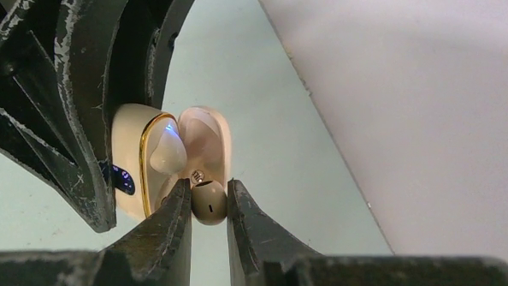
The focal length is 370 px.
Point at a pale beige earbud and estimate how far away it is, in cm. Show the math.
Pixel: (207, 191)
Endpoints: (209, 181), (209, 224)
Apparent size = 224 - 181 = 43 px
Actual size ≈ 1.7 cm
Depth = focal length · actual size / apparent size = 370 · 1.7 / 43 = 14.6 cm
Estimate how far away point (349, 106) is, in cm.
69.5
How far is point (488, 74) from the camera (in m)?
0.525
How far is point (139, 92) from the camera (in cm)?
15.2
